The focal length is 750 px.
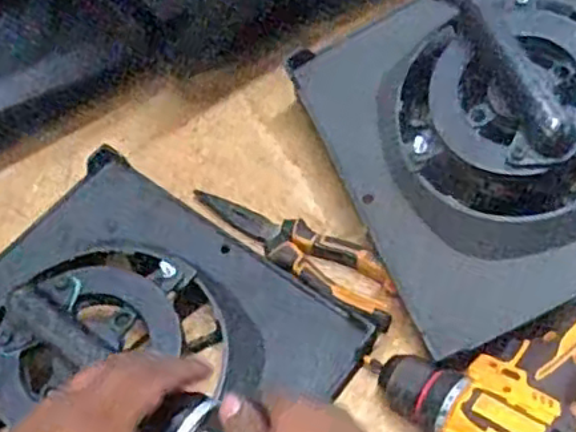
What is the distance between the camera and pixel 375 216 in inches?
24.14

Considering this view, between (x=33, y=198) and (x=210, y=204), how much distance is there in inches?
6.60

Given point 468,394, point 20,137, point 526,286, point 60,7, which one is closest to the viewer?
point 468,394

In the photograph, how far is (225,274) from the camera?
62.6 cm

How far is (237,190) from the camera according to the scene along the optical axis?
26.97 inches

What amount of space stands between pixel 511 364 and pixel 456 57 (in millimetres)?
237

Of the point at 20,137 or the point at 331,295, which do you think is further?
the point at 20,137

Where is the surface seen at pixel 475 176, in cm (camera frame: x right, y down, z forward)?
(15.0, -3.2, 58.8)

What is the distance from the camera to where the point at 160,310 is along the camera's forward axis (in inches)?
21.94

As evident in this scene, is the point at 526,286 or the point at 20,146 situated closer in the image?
the point at 526,286

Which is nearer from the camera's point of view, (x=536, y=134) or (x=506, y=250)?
(x=536, y=134)

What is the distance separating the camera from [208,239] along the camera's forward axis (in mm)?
648

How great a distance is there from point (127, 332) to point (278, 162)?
0.225m

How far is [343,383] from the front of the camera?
572 mm

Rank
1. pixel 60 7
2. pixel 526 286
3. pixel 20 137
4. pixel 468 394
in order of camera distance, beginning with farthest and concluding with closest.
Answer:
pixel 20 137 > pixel 60 7 > pixel 526 286 > pixel 468 394

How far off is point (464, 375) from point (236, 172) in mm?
288

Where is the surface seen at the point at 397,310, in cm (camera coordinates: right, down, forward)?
(8.9, 7.7, 60.2)

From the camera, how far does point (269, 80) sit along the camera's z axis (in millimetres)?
741

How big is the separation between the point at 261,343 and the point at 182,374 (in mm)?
139

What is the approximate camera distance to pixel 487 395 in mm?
504

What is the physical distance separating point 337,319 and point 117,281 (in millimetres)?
169

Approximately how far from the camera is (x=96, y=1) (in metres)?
0.645

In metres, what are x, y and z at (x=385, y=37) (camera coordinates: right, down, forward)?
(0.084, -0.153, 0.641)
